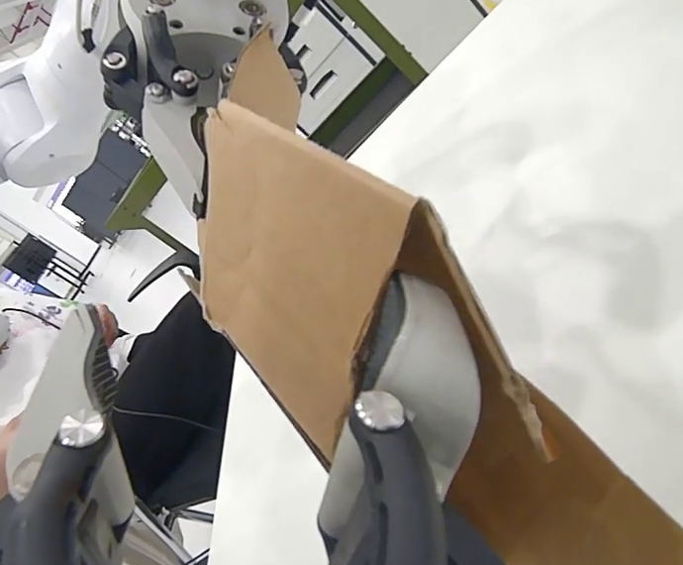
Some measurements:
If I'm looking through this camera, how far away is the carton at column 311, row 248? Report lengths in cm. The carton at column 311, row 248 sits about 11.4 cm away.
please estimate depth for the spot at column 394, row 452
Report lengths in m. Maybe 0.080 m.
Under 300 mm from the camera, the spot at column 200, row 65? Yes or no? Yes.
